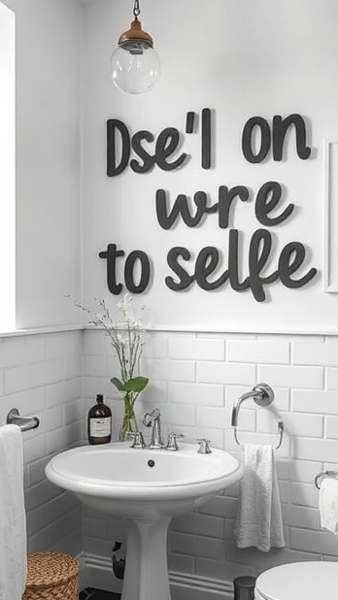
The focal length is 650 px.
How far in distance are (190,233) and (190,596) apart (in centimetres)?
151

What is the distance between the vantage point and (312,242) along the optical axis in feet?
8.13

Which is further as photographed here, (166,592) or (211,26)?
(211,26)

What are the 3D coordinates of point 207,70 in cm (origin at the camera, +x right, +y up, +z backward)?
(15, 90, -267)

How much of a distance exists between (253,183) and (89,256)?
79 centimetres

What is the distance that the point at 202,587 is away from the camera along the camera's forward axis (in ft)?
8.58

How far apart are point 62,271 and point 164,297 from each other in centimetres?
44

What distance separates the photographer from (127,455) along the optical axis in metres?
2.49

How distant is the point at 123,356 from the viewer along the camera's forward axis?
2748 mm

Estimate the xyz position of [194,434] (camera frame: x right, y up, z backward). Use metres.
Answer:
(0.11, -0.55, -2.64)

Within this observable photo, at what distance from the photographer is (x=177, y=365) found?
269 centimetres

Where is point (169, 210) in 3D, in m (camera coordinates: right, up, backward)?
(0.00, 0.36, -2.72)

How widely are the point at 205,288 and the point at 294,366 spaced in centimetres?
48

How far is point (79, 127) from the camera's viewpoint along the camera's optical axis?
9.53 feet

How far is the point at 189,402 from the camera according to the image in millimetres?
2660

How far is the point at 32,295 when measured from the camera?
2536 millimetres

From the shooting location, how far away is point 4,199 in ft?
8.00

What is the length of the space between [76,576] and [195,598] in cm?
71

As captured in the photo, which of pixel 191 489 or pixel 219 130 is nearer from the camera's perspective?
pixel 191 489

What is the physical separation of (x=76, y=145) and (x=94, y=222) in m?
0.34

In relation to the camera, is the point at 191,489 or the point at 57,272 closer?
the point at 191,489
